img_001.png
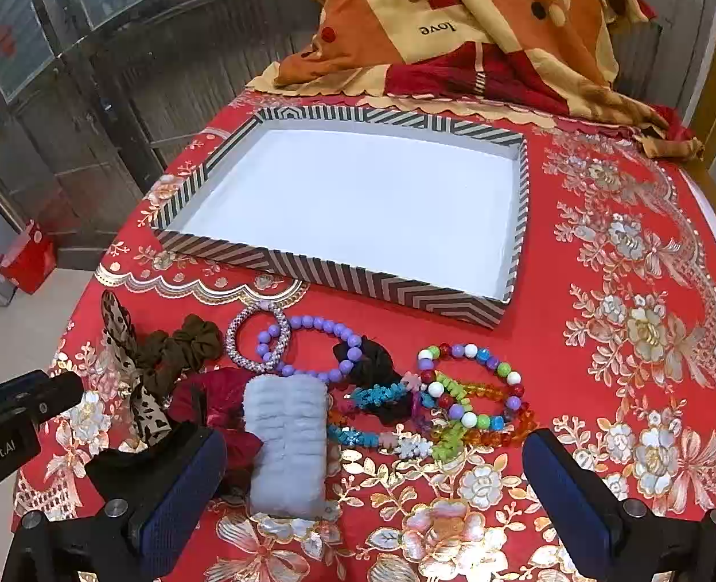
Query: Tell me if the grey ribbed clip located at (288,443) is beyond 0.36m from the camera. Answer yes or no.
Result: No
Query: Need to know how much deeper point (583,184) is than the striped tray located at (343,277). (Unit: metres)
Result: 0.076
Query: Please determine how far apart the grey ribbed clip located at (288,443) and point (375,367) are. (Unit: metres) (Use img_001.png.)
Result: 0.072
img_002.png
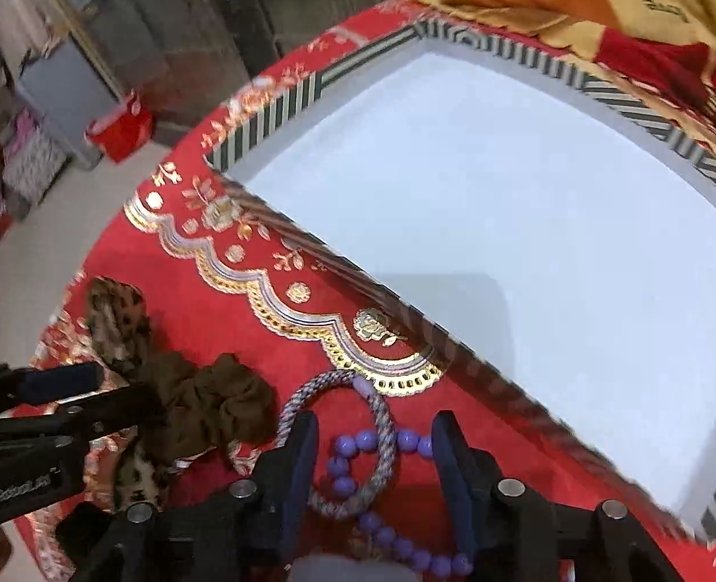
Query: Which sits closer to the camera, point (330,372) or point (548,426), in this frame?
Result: point (548,426)
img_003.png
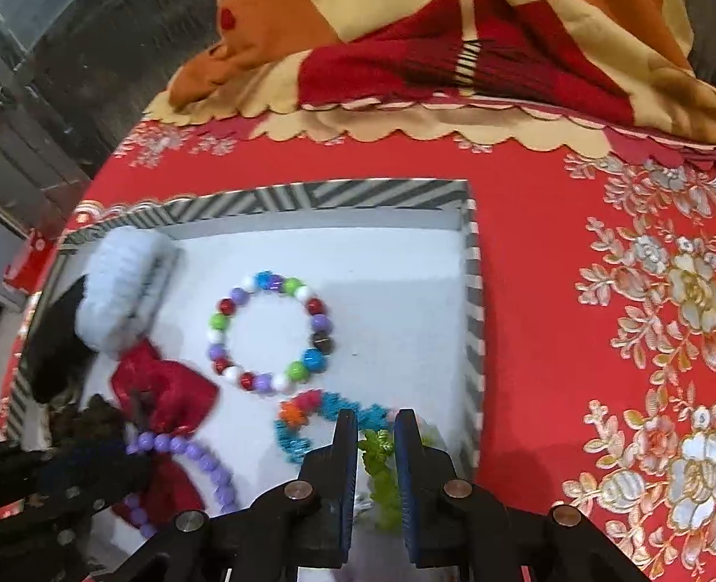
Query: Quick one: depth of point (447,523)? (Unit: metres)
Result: 0.065
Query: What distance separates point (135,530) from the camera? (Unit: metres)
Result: 0.140
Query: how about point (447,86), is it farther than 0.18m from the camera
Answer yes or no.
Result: Yes
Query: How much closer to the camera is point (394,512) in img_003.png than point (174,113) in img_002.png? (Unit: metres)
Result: 1.532
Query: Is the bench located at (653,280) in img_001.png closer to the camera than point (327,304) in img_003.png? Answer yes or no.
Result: No
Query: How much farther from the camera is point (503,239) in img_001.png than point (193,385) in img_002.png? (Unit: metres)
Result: 0.137
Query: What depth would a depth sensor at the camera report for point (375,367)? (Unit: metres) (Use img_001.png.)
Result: 0.216
